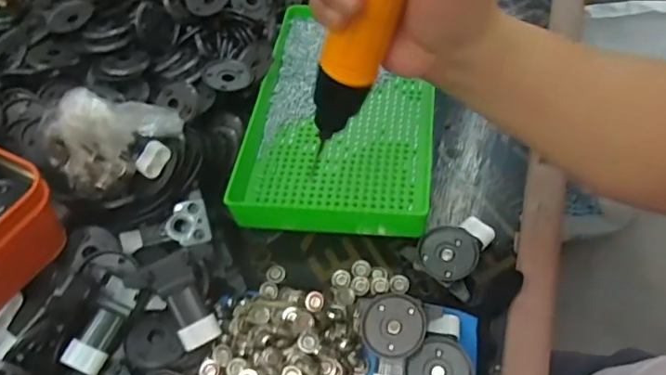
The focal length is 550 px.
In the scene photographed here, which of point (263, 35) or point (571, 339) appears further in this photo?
point (571, 339)

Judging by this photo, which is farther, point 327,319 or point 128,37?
point 128,37

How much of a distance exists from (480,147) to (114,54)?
0.322m

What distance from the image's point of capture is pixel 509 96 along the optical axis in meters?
0.293

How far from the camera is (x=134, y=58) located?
482 mm

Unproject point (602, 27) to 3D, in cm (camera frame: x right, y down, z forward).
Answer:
(36.6, -21.7, 73.7)

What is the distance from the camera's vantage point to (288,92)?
1.622ft

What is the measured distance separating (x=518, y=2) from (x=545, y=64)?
1.043 feet

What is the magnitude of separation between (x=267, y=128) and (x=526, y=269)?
23.8 centimetres

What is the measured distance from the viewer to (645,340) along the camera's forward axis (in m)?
0.995

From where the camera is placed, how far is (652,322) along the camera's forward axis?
998 mm

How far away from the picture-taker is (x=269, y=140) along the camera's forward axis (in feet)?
1.537

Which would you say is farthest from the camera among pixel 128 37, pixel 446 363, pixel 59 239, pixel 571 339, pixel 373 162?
pixel 571 339

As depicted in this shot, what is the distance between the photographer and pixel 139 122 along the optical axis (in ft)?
1.223

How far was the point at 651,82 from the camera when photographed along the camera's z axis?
315mm

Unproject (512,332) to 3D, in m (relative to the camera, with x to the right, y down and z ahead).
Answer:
(0.125, 0.101, 0.375)

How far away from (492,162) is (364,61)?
0.704 ft

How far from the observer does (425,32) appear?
261mm

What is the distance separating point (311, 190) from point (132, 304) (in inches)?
5.96

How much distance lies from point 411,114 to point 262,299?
197mm

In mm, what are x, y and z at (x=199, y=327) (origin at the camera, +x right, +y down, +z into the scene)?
(-89, 94, 371)

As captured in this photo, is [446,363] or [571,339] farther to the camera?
[571,339]

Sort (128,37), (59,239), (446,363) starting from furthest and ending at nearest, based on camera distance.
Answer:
(128,37) > (59,239) > (446,363)
